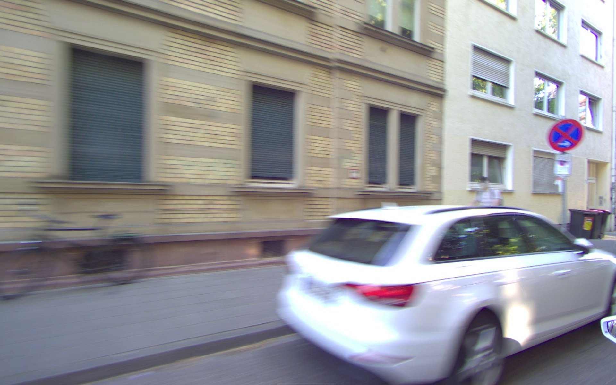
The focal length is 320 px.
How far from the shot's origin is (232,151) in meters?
5.83

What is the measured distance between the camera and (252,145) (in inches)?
242

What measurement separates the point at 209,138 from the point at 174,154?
672mm

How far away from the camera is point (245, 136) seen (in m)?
6.07

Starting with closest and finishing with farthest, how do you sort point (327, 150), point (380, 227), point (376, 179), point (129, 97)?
point (380, 227)
point (129, 97)
point (327, 150)
point (376, 179)

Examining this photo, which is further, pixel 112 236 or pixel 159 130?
pixel 159 130

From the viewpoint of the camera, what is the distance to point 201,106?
560 centimetres

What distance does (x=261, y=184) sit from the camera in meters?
6.30

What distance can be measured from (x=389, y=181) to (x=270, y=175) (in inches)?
120

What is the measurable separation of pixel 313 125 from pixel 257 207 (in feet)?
6.91

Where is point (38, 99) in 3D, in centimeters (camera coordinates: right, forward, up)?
(-380, 443, 128)

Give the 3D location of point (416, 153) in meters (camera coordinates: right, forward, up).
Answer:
(2.78, 8.30, 1.04)

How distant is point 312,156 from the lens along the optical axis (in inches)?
265

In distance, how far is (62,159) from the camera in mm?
4694

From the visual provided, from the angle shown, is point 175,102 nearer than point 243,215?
Yes

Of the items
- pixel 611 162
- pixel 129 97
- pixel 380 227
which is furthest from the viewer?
pixel 611 162

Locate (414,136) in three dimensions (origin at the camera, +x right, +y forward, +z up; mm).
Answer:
(2750, 8337, 1483)

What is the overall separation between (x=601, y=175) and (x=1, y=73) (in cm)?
2059

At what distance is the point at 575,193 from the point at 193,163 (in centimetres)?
1513

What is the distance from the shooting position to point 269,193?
6.23 metres

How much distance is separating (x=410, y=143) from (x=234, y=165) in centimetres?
484

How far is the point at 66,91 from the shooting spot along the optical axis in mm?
4708

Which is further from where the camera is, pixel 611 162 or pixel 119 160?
pixel 611 162
